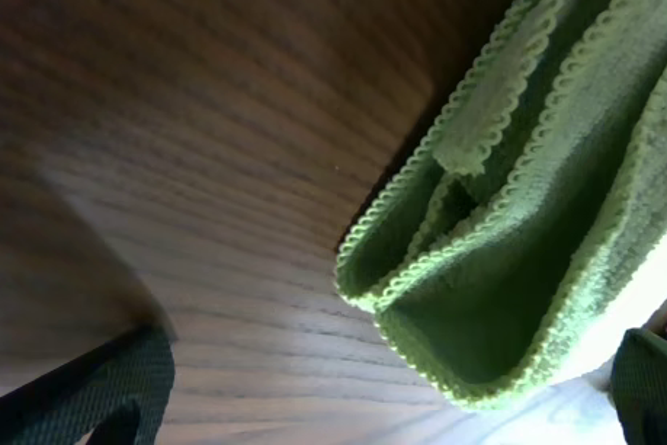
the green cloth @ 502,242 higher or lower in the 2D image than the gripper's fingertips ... higher
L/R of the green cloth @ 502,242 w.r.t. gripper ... right
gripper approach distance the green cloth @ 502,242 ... 1.3 centimetres
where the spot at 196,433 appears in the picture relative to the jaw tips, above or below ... below
